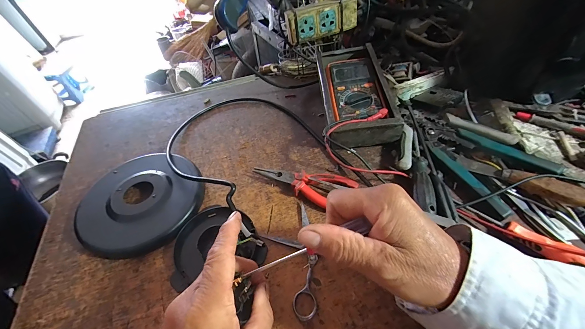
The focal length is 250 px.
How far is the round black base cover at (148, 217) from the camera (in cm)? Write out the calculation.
Opposite edges: (165, 154), (85, 248)
Actual size ≈ 16.9 cm
Size in the image = √((165 − 85)² + (248 − 154)²) = 123 px
Depth = focal length × actual size ÷ size in the image = 250 × 16.9 ÷ 123 = 34.3 cm
